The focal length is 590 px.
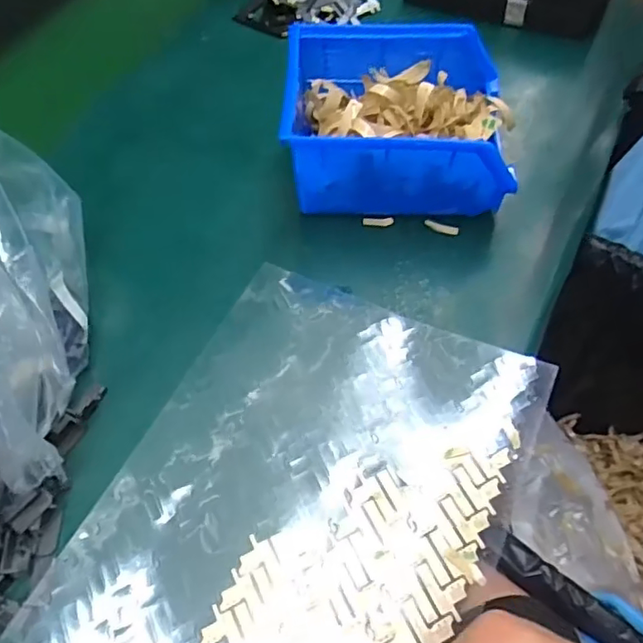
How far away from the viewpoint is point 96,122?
1.402 ft

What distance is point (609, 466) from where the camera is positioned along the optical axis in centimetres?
70.4

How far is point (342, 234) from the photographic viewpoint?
375 mm

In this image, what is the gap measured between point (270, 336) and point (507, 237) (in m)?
0.165

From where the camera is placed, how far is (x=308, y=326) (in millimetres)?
341

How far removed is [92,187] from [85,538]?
23.1cm

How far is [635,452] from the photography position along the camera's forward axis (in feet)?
2.325

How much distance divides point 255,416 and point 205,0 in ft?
1.225

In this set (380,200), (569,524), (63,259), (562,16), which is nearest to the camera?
(63,259)

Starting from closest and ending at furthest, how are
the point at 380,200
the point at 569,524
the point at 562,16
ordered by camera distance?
1. the point at 380,200
2. the point at 562,16
3. the point at 569,524

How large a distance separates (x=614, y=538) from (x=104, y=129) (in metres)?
0.660

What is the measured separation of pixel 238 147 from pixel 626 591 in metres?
0.558

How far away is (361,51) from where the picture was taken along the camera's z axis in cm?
37.6

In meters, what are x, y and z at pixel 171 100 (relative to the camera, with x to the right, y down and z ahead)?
(-0.112, -0.165, 0.438)

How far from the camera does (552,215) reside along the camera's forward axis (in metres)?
0.374

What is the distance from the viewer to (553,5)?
0.448 m

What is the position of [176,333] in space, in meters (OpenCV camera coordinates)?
(-0.084, 0.007, 0.337)

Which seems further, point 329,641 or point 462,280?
point 462,280

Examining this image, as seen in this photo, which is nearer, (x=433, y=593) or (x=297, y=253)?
(x=433, y=593)

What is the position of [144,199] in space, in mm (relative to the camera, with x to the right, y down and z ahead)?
(-119, -82, 393)

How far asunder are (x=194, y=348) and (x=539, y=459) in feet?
1.684

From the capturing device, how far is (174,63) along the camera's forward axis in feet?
1.510

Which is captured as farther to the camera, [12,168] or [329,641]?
[12,168]
